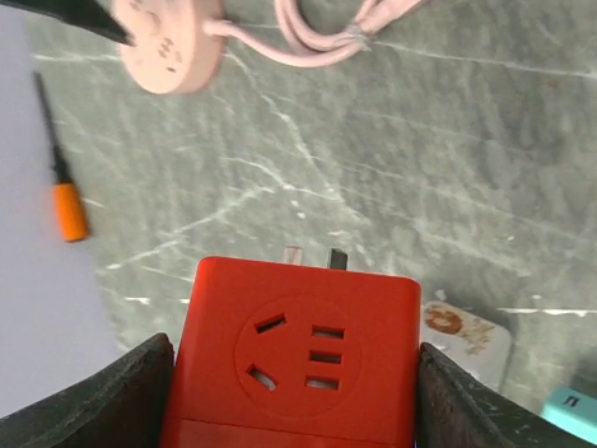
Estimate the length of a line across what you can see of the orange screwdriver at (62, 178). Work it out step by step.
Actual size ≈ 18.6 cm
Edge pixels: (38, 73), (77, 241)
Size in pixels = √((77 - 38)² + (241 - 73)²) = 172 px
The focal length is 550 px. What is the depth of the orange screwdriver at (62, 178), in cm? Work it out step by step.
Depth = focal length · actual size / size in pixels = 550 · 18.6 / 172 = 59.5 cm
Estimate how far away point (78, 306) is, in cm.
63.6
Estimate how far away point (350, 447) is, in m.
0.116
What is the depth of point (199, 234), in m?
0.496
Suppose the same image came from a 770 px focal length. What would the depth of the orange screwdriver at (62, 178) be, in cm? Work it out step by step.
Depth = focal length · actual size / size in pixels = 770 · 18.6 / 172 = 83.3 cm
